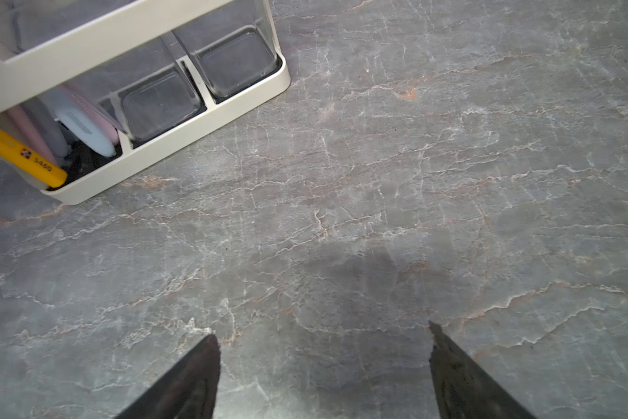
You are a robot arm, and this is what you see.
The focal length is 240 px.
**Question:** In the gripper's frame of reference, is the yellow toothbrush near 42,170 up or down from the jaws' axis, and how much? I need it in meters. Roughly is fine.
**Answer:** 0.03 m up

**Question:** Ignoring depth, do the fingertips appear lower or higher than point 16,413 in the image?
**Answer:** higher

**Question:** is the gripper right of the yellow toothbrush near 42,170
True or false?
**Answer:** true

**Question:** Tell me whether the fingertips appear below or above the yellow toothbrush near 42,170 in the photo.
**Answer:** below

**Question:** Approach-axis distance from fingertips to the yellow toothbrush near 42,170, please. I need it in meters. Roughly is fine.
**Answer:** ~0.12 m

